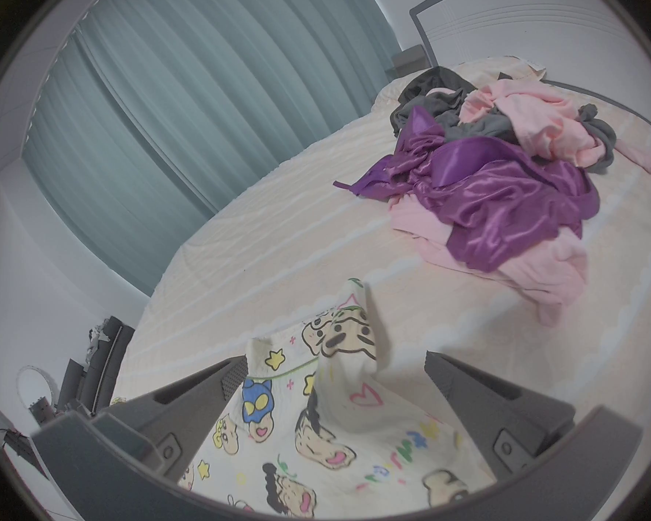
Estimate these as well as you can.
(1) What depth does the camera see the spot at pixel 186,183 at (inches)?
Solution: It's about 44.9 inches away.
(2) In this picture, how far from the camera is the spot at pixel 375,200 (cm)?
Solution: The camera is 26.3 centimeters from the spot at pixel 375,200.
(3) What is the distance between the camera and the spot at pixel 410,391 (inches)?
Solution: Somewhere near 4.0 inches.
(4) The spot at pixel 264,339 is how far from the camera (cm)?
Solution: Approximately 19.8 centimeters.
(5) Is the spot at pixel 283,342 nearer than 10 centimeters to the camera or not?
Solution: nope
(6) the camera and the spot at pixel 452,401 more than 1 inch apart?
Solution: yep
